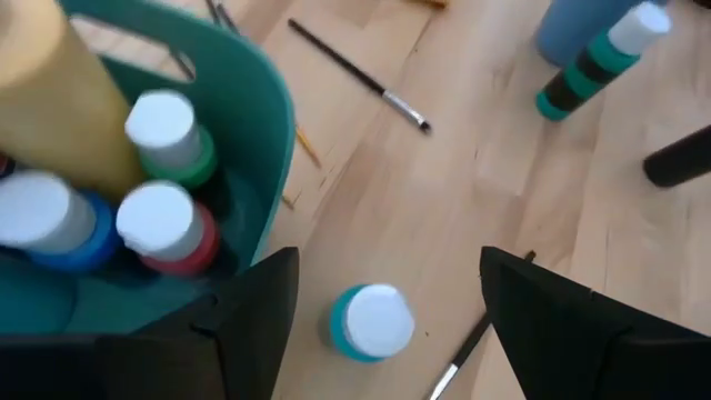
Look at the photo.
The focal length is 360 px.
How far ahead of your fingertips is the white cap located at (x=48, y=216), counting only the way the gripper faces?
=> The white cap located at (x=48, y=216) lies ahead of the gripper tips, along the gripper axis, by 2.2 centimeters.
how much left or right till im lined up with the tall yellow bottle located at (x=62, y=101)
=> For the fingers to line up with the tall yellow bottle located at (x=62, y=101), the hand should shift 11.3 centimeters to the left.
Say the move that gets the fingers lined up with the white cap located at (x=48, y=216).
=> Before approaching the white cap located at (x=48, y=216), the arm must first move 12.2 centimeters to the left and 0.7 centimeters up.
Before approaching the teal paint bottle located at (x=608, y=56), how far must I move horizontally and vertically to be lined up?
=> To face the teal paint bottle located at (x=608, y=56) head-on, the hand should translate 16.8 centimeters to the right and 6.7 centimeters up.
how far up or down should you move the gripper, in its own frame, to line up on the tall yellow bottle located at (x=62, y=101)?
=> The vertical component of the tall yellow bottle located at (x=62, y=101)'s offset from the gripper axis, in the wrist image, is 4.6 centimeters up.
